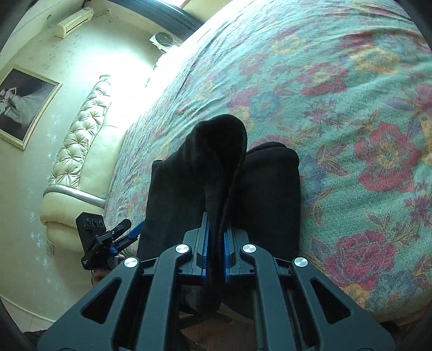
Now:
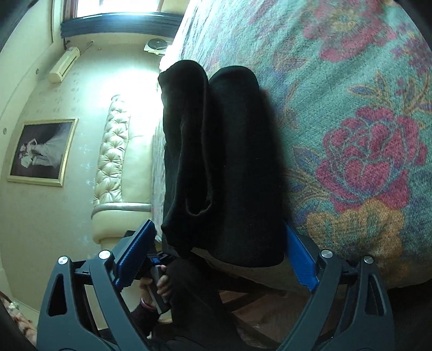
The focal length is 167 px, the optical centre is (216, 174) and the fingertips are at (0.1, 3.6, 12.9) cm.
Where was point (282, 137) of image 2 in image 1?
[304, 225]
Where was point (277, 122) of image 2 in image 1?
[305, 212]
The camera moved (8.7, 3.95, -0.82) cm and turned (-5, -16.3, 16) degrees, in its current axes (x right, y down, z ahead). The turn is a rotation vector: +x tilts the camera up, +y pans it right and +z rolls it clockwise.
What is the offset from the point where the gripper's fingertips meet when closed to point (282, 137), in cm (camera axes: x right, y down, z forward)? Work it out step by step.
Match in image 1: (304, 225)
Lens distortion: too large to triangulate
Estimated depth ≈ 12.9 cm
Right of the camera ≈ 5.5 cm
Down from the camera ≈ -3.1 cm
Offset = (right, down, depth) - fingertips = (5.5, -3.1, 12.9) - (0.1, 3.6, 12.9) = (5.4, -6.7, 0.0) cm
Is that point where the fingertips would close? no
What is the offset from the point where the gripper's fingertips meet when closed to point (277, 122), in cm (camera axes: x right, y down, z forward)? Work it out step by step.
Match in image 1: (305, 212)
Lens distortion: too large to triangulate
Estimated depth ≈ 13.3 cm
Right of the camera ≈ 5.3 cm
Down from the camera ≈ -4.5 cm
Offset = (right, down, depth) - fingertips = (5.3, -4.5, 13.3) - (0.1, 3.6, 12.9) = (5.2, -8.1, 0.4) cm
Is that point where the fingertips would close? no
